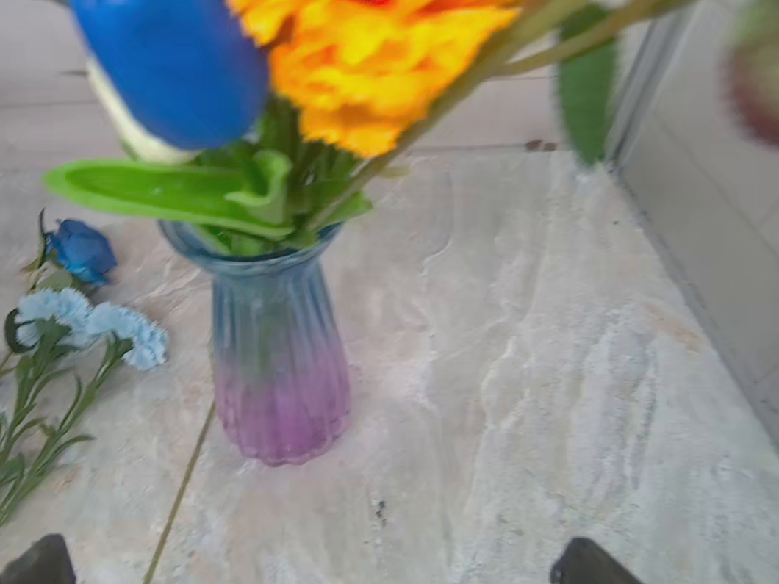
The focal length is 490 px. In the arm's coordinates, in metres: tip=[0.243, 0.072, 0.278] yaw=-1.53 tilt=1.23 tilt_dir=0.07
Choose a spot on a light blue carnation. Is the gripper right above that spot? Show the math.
Light blue carnation: at (112, 318)
Spot straight below the gripper: below the image
Offset right in the image ≈ -0.197 m
Offset up in the image ≈ 0.234 m
Image right, in the arm's axes = (cos(yaw), sin(yaw)) = (cos(-1.53), sin(-1.53)) = (0.041, -0.999)
Image up, in the arm's axes = (-sin(yaw), cos(yaw)) = (0.999, 0.041)
Move = offset right * image right + offset up * image up = -0.197 * (0.041, -0.999) + 0.234 * (0.999, 0.041) = (0.226, 0.206) m
Goal = tip + move = (0.243, 0.072) + (0.226, 0.206) = (0.469, 0.278) m
Distance to move = sqrt(0.226^2 + 0.206^2) = 0.306 m
Lined up (within 0.02 m)? 0.306 >= 0.02, so no
